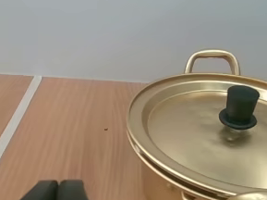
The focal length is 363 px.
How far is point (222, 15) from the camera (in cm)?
44.0
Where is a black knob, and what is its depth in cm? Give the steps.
Location: (239, 106)
Edges: (236, 129), (242, 85)
Span in pixels = √((242 − 236)² + (129 − 85)²) = 44 px
Real span ≈ 3.4 cm
Distance = focal length × real span ÷ span in pixels = 363 × 3.4 ÷ 44 = 28.1 cm
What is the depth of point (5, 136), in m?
0.397
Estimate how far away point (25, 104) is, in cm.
46.0
